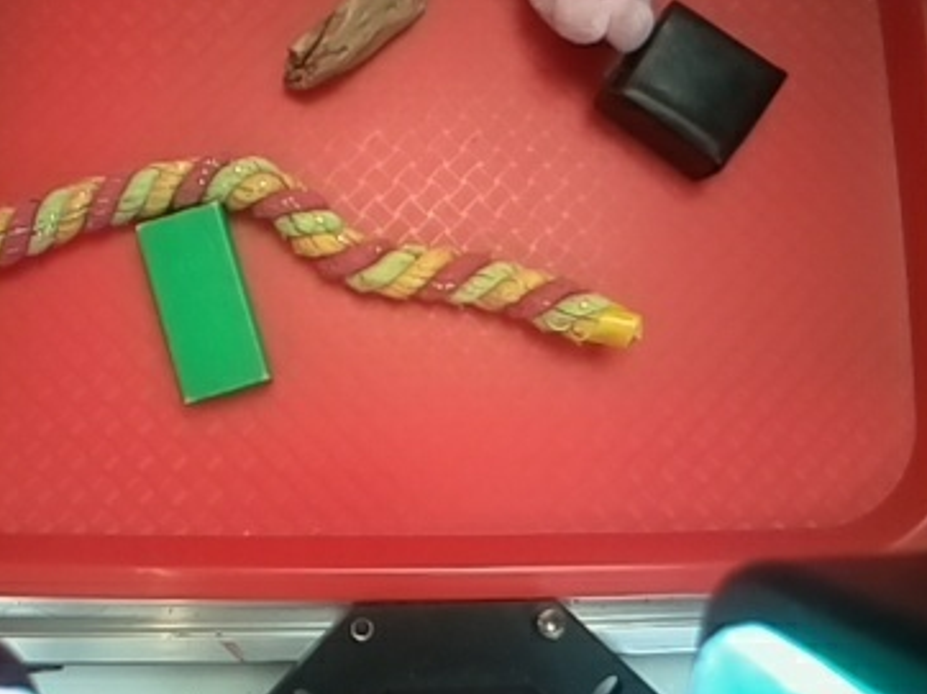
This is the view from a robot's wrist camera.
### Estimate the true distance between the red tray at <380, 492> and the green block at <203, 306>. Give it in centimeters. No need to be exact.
Approximately 8 centimeters.

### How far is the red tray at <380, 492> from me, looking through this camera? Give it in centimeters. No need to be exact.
Approximately 28 centimeters.

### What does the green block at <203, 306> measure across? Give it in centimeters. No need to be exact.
Approximately 3 centimeters.

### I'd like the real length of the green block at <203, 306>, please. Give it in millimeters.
Approximately 60 millimeters.

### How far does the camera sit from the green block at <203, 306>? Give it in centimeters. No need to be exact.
Approximately 27 centimeters.

